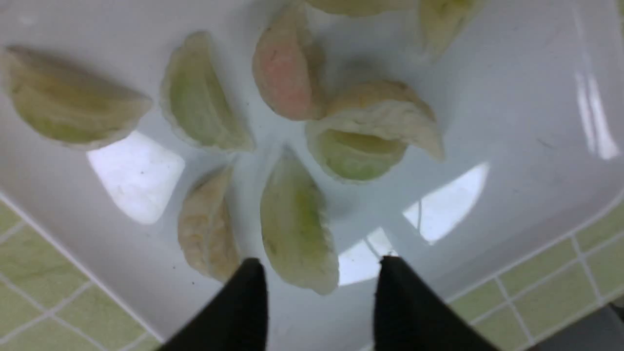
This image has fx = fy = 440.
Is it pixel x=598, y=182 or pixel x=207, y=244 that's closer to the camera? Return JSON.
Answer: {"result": "pixel x=207, y=244"}
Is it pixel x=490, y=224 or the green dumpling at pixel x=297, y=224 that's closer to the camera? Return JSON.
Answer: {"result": "green dumpling at pixel x=297, y=224"}
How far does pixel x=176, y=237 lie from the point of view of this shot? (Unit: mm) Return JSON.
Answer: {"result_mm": 199}
